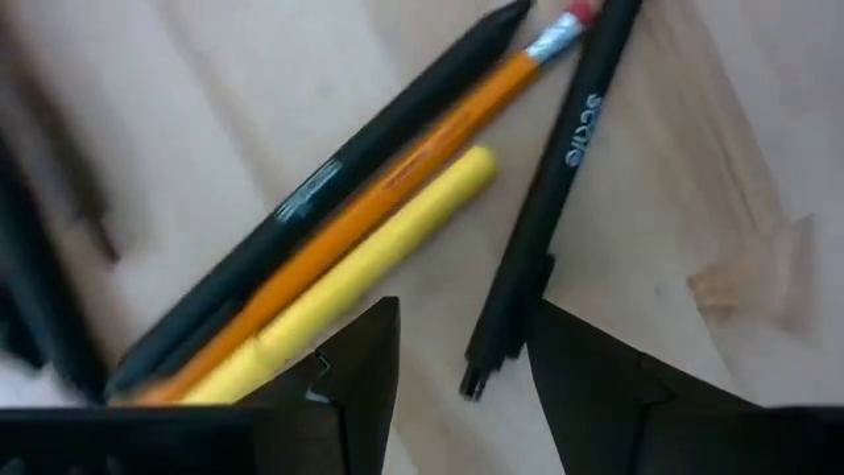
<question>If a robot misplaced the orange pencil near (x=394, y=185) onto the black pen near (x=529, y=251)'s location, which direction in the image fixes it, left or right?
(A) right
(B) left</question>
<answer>B</answer>
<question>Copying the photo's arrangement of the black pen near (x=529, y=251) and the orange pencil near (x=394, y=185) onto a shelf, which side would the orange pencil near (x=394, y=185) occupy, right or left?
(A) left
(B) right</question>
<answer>A</answer>
